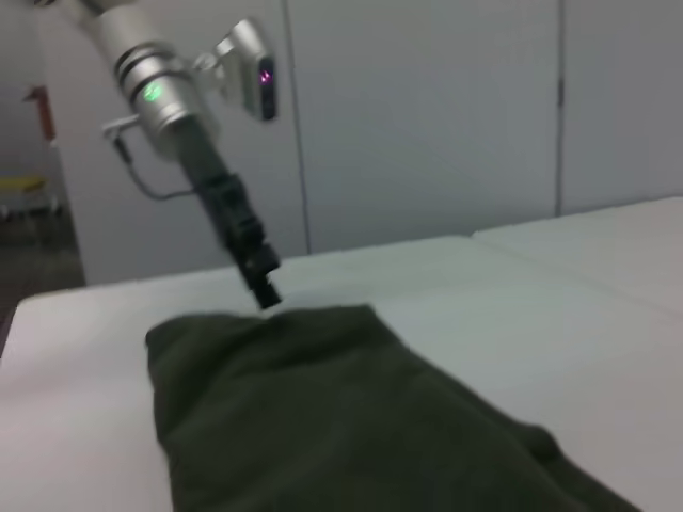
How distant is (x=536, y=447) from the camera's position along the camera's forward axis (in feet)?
1.25

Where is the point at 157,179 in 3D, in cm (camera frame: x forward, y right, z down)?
(102.7, -30.0, -12.5)

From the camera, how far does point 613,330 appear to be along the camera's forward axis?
58.1 centimetres

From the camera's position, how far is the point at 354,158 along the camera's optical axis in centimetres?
100.7

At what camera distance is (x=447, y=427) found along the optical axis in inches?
14.75

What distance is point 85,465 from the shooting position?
0.41 metres

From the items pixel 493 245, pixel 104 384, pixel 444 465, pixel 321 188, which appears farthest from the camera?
pixel 321 188

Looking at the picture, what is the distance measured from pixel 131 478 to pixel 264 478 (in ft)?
0.35

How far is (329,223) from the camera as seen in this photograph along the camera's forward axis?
1039 mm

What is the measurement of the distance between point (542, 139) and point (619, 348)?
520 millimetres

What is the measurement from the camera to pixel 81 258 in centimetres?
109.0

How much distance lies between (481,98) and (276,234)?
381mm

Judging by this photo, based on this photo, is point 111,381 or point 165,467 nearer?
point 165,467

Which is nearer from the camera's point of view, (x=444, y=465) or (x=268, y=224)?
(x=444, y=465)

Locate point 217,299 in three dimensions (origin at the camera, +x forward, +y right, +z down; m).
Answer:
(0.722, -0.145, 0.045)

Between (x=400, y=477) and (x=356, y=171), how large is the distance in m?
0.72

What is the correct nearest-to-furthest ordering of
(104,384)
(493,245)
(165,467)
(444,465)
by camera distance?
(444,465)
(165,467)
(104,384)
(493,245)

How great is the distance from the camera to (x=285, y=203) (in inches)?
40.65

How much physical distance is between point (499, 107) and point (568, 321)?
1.532ft

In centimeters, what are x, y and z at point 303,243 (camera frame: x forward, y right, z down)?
(105.1, -7.1, -2.4)

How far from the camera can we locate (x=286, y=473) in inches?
13.19

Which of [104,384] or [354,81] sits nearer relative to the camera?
[104,384]

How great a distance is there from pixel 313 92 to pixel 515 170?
334 millimetres
